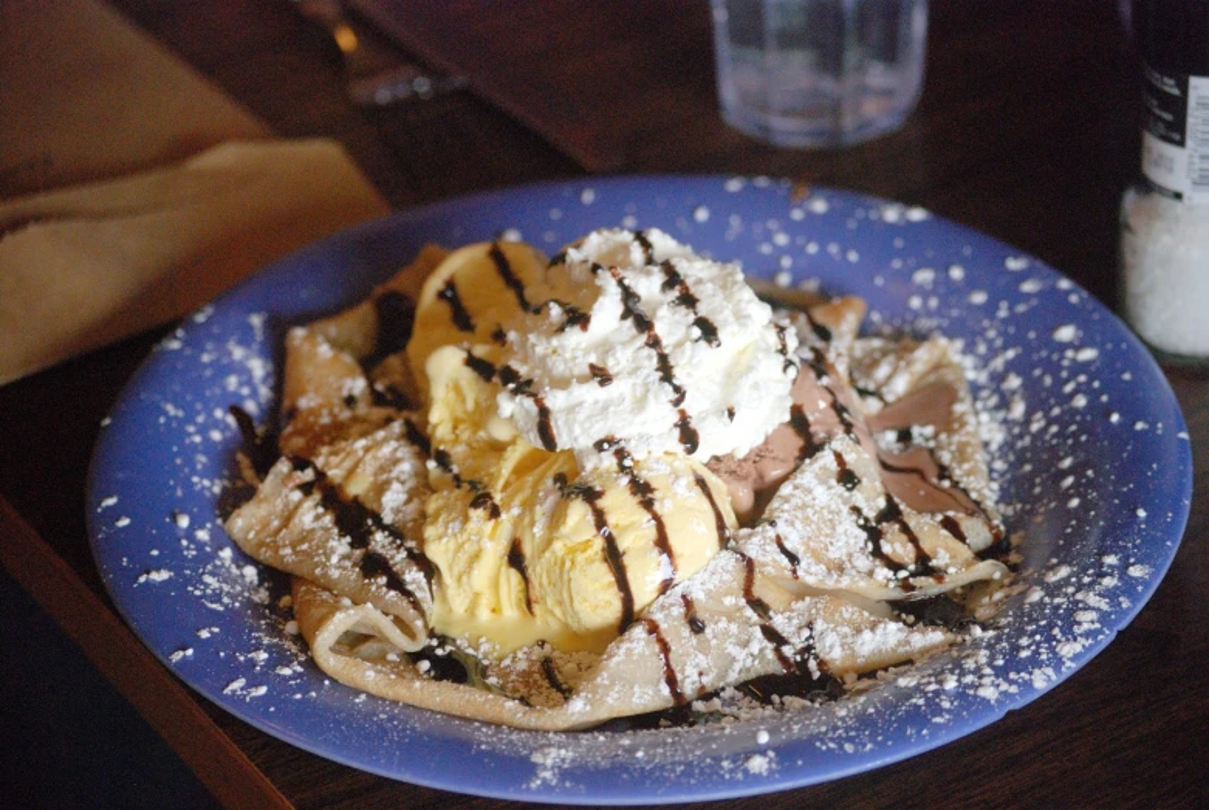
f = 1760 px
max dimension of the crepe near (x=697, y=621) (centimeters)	18.2
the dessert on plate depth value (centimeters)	40.1
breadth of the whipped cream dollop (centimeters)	6.8
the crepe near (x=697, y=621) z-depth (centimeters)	39.4
